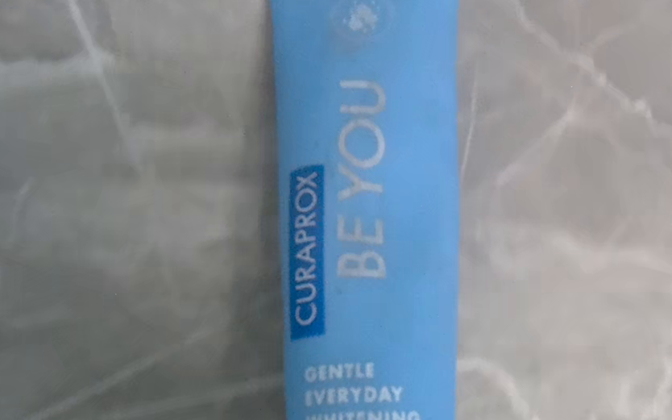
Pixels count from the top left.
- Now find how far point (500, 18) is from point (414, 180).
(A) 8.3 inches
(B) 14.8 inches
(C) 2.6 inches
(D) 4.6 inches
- (C) 2.6 inches
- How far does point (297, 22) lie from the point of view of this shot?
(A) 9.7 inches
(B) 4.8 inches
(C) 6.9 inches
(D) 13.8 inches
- (B) 4.8 inches
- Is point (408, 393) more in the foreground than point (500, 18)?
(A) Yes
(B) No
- (A) Yes
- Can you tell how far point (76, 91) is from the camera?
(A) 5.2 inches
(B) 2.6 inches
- (A) 5.2 inches
